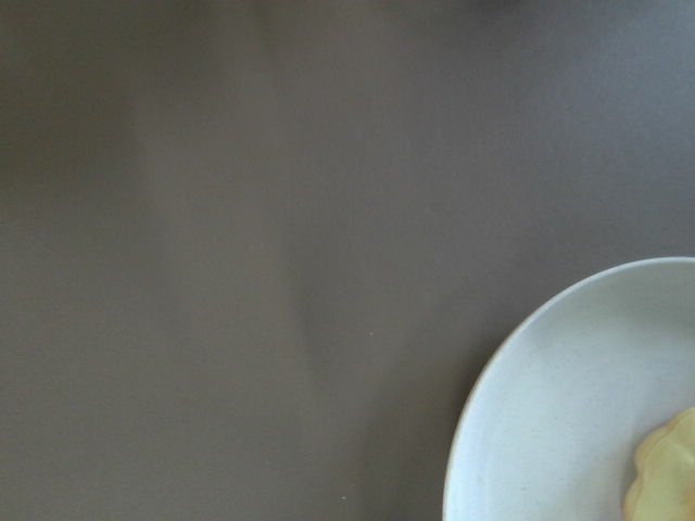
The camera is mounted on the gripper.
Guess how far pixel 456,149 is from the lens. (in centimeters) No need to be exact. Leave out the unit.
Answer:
28
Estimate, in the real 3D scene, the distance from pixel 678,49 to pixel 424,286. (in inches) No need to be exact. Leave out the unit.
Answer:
9
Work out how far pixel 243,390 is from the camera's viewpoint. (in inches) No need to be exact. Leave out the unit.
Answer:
10
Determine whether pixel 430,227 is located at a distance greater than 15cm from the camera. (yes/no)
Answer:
yes
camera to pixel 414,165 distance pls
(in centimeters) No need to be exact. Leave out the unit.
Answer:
28
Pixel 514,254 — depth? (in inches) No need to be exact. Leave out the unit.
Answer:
11
